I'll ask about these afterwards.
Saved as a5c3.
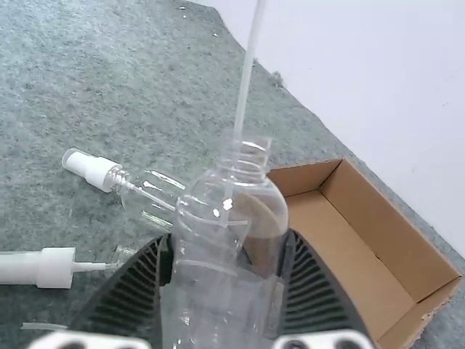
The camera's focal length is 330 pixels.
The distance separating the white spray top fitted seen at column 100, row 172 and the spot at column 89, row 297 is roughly 9.0 cm.
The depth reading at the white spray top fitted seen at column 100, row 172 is 24.6 cm.
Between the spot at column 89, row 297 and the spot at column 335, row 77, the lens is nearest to the spot at column 89, row 297.
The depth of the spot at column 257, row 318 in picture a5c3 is 12.7 cm.
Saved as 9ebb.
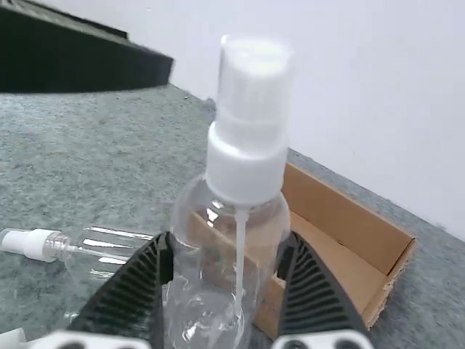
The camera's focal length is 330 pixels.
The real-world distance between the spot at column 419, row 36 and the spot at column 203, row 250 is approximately 41.0 cm.
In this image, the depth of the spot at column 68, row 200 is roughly 31.7 cm.
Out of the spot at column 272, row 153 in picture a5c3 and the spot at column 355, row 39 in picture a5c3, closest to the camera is the spot at column 272, row 153 in picture a5c3.
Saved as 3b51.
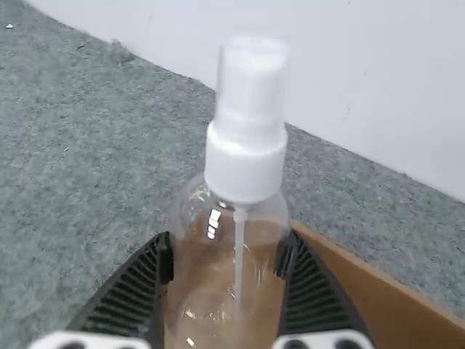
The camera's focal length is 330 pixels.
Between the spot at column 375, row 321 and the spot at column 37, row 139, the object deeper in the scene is the spot at column 37, row 139.
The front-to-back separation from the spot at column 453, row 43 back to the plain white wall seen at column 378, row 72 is 3.8 cm.
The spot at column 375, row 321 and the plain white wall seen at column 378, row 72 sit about 18.9 cm from each other.
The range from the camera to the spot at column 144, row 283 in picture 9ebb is 9.9 cm.
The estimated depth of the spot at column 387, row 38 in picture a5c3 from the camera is 45.9 cm.
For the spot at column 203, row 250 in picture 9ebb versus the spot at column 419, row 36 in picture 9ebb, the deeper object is the spot at column 419, row 36 in picture 9ebb.
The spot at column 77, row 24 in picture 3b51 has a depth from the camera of 42.3 cm.
